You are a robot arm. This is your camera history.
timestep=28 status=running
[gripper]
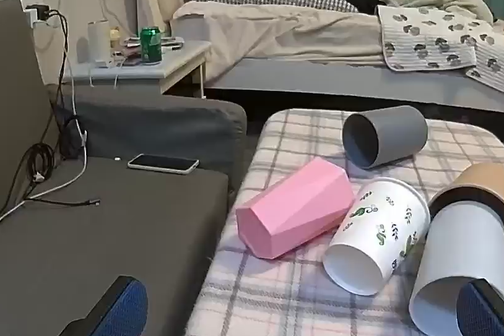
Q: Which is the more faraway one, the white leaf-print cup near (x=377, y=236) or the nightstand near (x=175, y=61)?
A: The nightstand
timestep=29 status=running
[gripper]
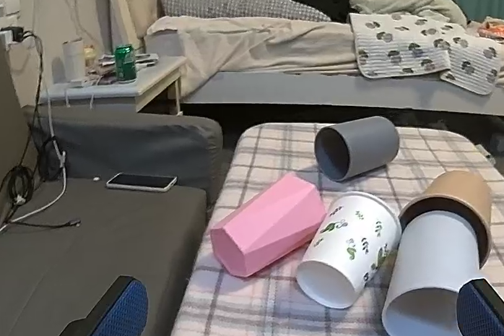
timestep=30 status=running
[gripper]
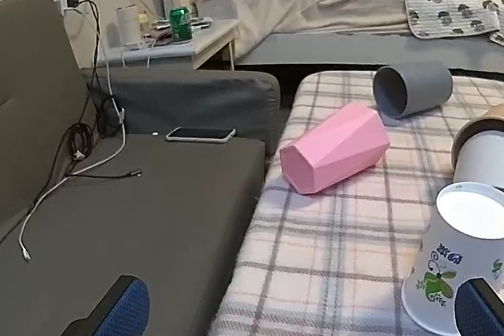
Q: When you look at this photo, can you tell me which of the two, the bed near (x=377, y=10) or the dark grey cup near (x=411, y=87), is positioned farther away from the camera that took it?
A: The bed
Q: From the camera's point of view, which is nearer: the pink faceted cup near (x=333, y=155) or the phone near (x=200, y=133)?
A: The pink faceted cup
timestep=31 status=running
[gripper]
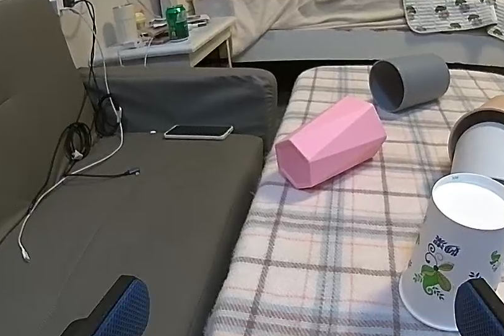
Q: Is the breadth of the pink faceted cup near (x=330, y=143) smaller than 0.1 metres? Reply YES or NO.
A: YES
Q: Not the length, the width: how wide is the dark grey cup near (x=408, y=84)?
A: 0.069 metres
